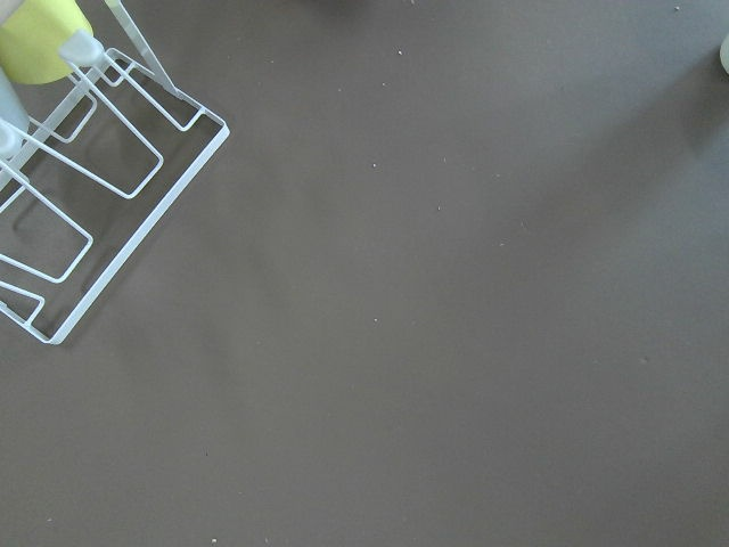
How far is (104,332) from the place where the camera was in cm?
41.9

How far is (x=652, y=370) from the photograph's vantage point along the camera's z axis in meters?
0.415

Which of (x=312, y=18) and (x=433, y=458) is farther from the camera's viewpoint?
(x=312, y=18)

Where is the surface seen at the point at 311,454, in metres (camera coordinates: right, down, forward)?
(-0.040, 0.134, 0.401)

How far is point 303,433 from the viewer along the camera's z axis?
404 millimetres

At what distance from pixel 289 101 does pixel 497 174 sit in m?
0.190

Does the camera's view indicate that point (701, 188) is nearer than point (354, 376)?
No

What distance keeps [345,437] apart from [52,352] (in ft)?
0.785

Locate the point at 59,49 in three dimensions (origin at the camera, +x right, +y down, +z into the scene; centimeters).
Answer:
(-18.3, -13.6, 31.6)

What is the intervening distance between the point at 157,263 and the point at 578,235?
34.6cm

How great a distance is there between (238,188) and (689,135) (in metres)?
0.392

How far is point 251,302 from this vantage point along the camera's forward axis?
42.5 cm

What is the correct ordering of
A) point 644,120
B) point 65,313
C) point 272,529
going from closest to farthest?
point 272,529 < point 65,313 < point 644,120

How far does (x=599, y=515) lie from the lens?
1.286ft

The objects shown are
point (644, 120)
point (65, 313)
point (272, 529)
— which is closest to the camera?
point (272, 529)

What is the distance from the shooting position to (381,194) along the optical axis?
44.6 centimetres

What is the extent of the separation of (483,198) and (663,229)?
151mm

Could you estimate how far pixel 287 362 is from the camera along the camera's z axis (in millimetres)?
415

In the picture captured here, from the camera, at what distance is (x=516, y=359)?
41.7 cm

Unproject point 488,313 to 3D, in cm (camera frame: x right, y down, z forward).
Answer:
(9.8, 3.0, 42.4)

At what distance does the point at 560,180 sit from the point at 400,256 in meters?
0.153

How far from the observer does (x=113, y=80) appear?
467mm
